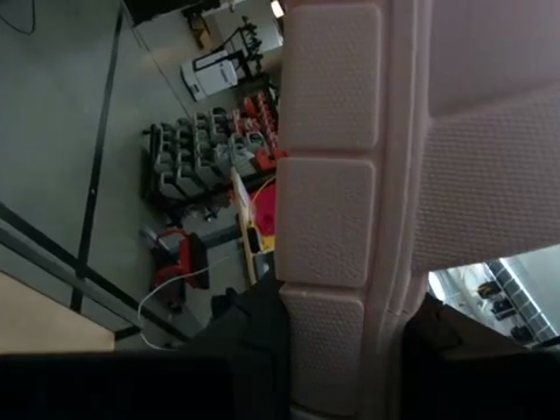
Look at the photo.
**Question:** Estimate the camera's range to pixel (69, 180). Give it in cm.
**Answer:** 216.4

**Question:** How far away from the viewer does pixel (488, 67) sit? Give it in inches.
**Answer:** 2.9

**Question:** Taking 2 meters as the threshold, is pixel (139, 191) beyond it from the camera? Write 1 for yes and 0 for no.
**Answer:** 1

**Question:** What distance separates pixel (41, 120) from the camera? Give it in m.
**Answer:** 2.123

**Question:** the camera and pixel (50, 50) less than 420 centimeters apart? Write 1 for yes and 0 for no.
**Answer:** 1

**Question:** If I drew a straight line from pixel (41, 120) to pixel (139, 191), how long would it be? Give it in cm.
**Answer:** 93.6

